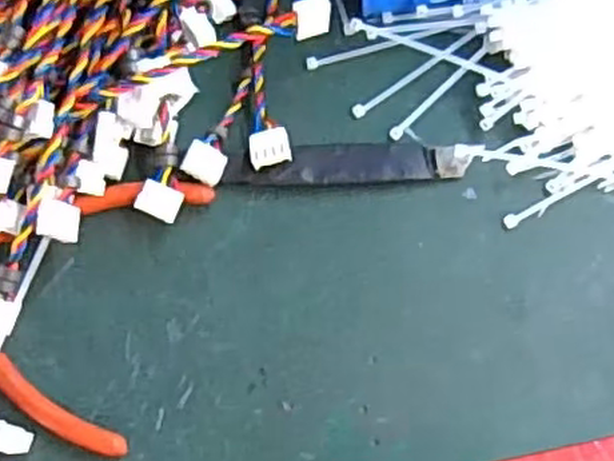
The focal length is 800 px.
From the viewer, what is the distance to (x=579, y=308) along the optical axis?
1.097ft

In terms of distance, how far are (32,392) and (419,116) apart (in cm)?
20.9

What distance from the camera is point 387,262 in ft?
1.139

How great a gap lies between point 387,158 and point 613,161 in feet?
0.332

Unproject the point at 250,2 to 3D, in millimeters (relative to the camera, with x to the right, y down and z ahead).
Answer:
(-28, -114, 409)

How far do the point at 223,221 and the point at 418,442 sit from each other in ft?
0.420

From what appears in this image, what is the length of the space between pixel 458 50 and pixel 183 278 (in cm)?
16.6

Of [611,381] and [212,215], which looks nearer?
[611,381]

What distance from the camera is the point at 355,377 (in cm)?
32.9

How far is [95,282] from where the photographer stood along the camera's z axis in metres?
0.354

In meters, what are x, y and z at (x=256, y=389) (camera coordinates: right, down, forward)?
(-0.020, 0.066, 0.328)

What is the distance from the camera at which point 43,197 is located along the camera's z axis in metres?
0.331

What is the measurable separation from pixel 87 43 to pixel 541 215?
208mm

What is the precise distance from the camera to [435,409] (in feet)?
1.048

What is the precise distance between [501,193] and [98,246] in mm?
182

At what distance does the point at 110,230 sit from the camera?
0.362 metres

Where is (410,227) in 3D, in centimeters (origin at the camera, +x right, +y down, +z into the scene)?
(4.6, -0.1, 35.3)

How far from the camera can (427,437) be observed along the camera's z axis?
31.5cm

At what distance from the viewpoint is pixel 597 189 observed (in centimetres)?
35.8

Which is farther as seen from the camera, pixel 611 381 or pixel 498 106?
pixel 498 106
